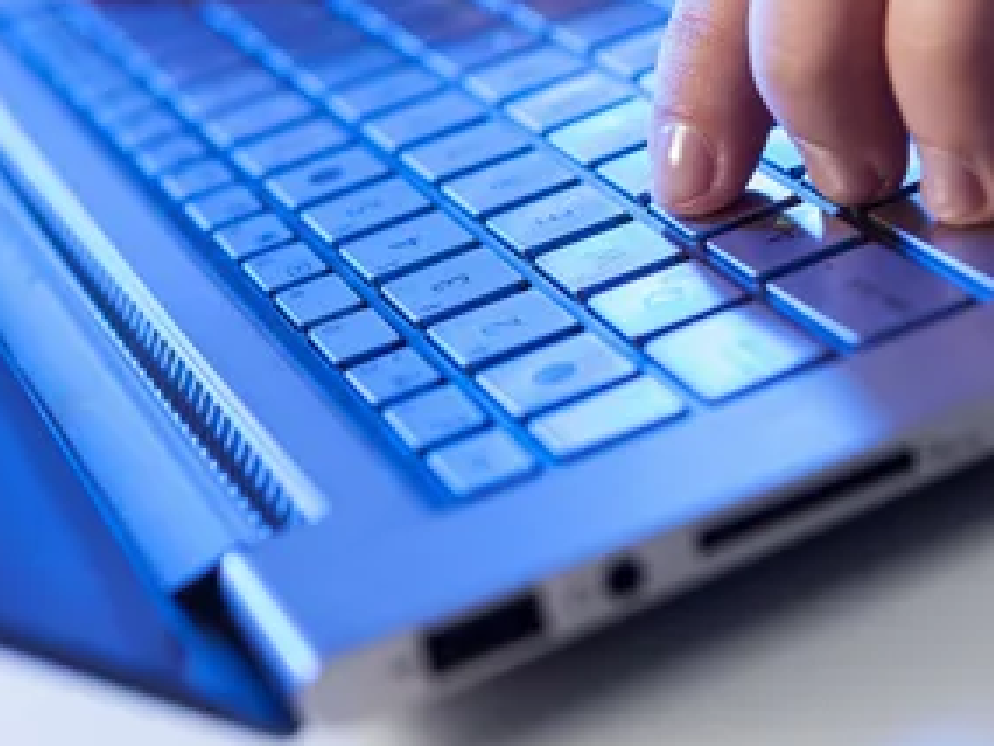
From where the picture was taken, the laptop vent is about 42.5 cm away.
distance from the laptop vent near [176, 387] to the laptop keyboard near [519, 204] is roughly 5.3 cm
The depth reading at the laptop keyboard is 44.0 cm.
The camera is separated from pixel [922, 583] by 37.0 cm.
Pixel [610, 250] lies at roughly 41.9 cm from the camera.
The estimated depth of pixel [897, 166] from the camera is 41.4 cm.
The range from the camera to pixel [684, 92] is 42.1 cm.
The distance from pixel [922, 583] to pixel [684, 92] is 8.2 cm.
